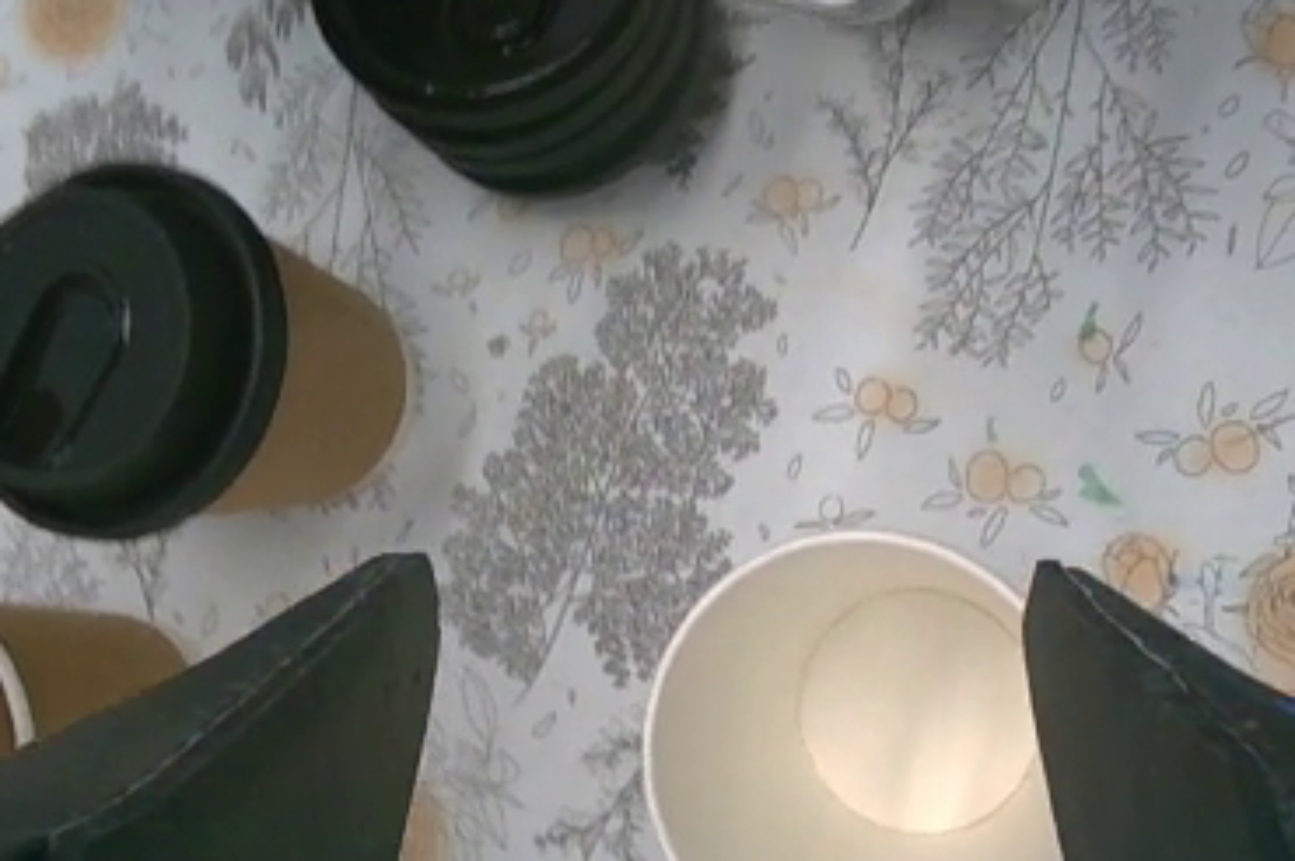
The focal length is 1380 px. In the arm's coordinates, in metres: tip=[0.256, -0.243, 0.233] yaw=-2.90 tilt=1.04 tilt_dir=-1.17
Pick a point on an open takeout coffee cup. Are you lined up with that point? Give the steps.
Open takeout coffee cup: at (852, 747)
Where the gripper would land if lowered straight down: (954, 611)
Offset right in the picture ~ -0.027 m
Offset up in the picture ~ -0.036 m
Picture right, in the arm's axes = (cos(yaw), sin(yaw)) = (cos(-2.90), sin(-2.90)) = (-0.971, -0.239)
Picture up, in the arm's axes = (-sin(yaw), cos(yaw)) = (0.239, -0.971)
Move = offset right * picture right + offset up * picture up = -0.027 * (-0.971, -0.239) + (-0.036) * (0.239, -0.971) = (0.018, 0.041) m
Goal = tip + move = (0.256, -0.243) + (0.018, 0.041) = (0.274, -0.202) m
Distance to move = sqrt(0.018**2 + 0.041**2) = 0.045 m
Lined up (within 0.02 m)? 0.045 >= 0.02, so no
